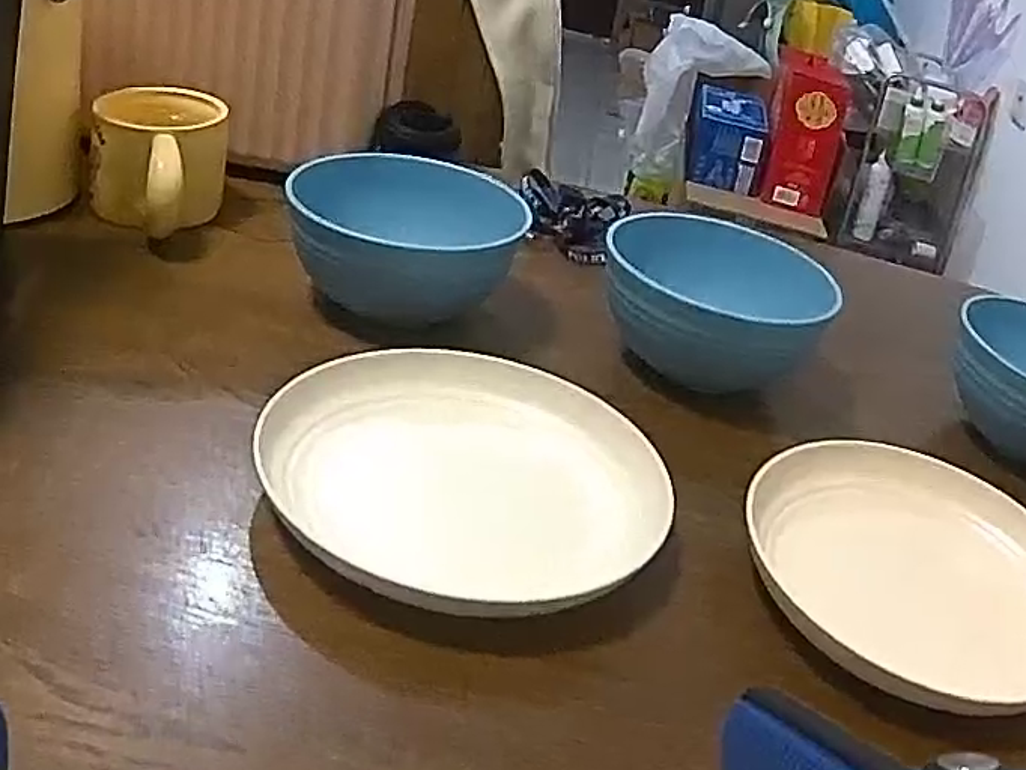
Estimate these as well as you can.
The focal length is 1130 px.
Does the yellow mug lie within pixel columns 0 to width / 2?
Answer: Yes.
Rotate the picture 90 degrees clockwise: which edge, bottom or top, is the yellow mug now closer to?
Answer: Top.
